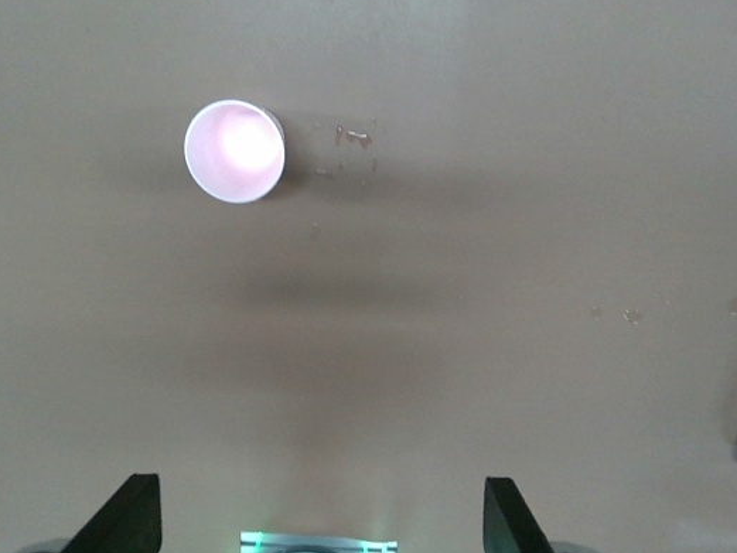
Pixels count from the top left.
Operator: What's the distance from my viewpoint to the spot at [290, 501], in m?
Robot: Roughly 0.65m from the viewpoint.
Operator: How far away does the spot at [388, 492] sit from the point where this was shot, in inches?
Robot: I'd estimate 25in.
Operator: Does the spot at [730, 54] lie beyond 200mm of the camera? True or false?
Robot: True
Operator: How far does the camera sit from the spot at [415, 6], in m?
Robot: About 0.46m from the camera.
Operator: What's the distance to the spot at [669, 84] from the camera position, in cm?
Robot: It's roughly 48cm from the lens.
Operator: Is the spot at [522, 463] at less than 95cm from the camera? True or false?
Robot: True
